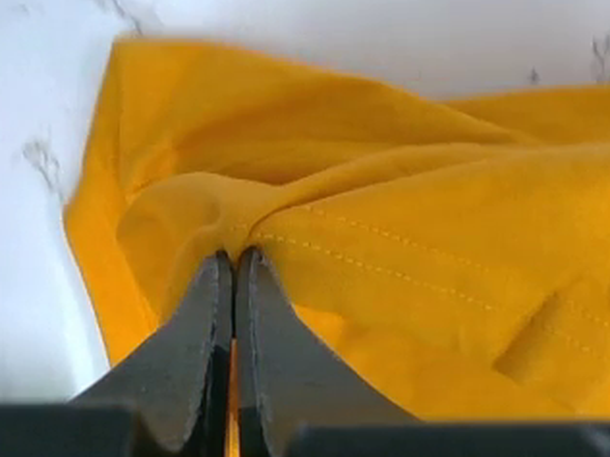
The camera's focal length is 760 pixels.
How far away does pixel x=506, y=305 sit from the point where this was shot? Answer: That's 0.223 m.
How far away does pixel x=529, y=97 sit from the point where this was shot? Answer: That's 0.298 m.
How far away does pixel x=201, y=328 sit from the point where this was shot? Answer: That's 0.102 m.
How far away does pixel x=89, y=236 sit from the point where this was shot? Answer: That's 0.306 m.
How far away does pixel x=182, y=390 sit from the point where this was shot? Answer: That's 0.082 m.
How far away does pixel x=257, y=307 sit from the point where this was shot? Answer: That's 0.111 m.
